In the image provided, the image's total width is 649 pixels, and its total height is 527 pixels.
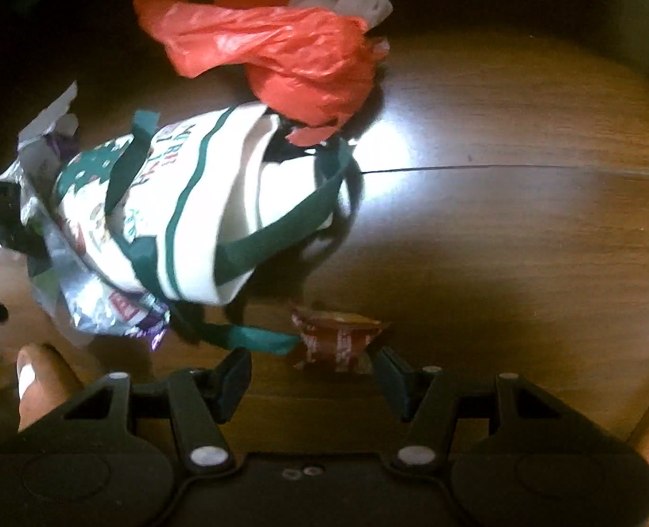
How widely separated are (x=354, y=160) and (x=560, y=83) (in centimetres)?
15.7

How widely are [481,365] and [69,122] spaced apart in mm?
401

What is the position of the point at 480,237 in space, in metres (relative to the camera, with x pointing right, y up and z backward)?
(0.095, 0.016, -0.200)

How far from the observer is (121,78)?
9.37 inches

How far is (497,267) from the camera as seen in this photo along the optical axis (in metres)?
0.199

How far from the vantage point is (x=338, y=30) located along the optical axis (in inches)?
5.76

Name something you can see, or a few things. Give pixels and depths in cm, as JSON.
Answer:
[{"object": "red bag", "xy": [275, 55], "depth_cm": 15.2}, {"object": "small red wrapper", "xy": [336, 334], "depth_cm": 21.3}, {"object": "floor", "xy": [511, 235], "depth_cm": 19.5}, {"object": "tote", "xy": [209, 188], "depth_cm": 16.8}]

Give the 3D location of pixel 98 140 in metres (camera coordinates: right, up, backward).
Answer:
(-0.199, 0.111, -0.251)

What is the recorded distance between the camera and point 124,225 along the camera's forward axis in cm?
17.1

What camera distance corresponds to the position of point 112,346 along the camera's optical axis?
271 millimetres

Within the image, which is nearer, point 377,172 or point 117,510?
point 117,510

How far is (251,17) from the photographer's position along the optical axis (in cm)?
14.2

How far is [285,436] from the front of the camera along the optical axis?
0.244 meters

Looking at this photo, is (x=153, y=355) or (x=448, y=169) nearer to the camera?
(x=448, y=169)

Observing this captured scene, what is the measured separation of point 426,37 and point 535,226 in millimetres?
140

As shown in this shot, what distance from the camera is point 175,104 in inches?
9.07

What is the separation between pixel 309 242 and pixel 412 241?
0.065m

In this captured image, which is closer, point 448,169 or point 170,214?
point 170,214
